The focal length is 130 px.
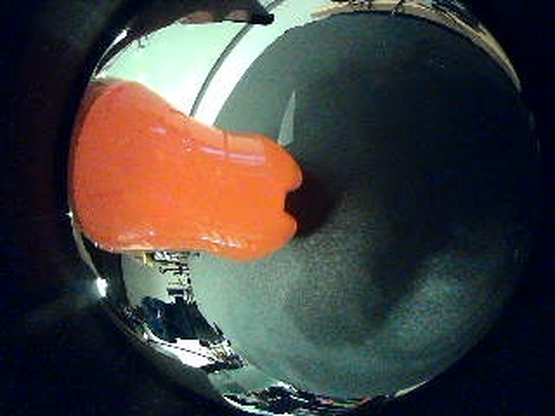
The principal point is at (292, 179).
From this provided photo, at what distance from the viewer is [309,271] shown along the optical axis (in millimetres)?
63

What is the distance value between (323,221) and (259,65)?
0.49 meters

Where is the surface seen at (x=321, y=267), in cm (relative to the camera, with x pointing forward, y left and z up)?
(6.0, -1.0, -4.9)

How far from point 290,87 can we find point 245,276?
20.4 centimetres

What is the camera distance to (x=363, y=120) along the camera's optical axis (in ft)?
0.21

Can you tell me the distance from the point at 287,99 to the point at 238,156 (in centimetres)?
10.8

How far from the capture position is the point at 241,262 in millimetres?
106

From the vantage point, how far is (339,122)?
0.247ft

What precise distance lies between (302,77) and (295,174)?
12.1cm

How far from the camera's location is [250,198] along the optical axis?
1.84 inches

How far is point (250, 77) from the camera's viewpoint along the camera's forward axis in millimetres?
343

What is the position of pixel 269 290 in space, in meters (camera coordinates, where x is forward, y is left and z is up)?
(0.078, 0.025, -0.088)

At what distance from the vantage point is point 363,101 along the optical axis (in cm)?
6.8

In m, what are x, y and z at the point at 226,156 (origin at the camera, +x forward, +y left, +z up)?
(0.044, 0.028, 0.006)

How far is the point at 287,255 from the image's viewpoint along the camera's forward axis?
0.08m

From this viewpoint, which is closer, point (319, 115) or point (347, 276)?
point (347, 276)

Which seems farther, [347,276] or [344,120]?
[344,120]

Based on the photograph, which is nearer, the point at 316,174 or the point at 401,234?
the point at 401,234

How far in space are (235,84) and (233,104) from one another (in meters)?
0.34

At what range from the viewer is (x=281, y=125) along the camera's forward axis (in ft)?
0.38

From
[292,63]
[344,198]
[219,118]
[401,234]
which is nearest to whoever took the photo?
[401,234]

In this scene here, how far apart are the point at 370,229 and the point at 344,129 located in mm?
55

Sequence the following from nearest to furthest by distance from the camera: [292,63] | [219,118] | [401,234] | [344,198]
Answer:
[401,234] → [344,198] → [292,63] → [219,118]
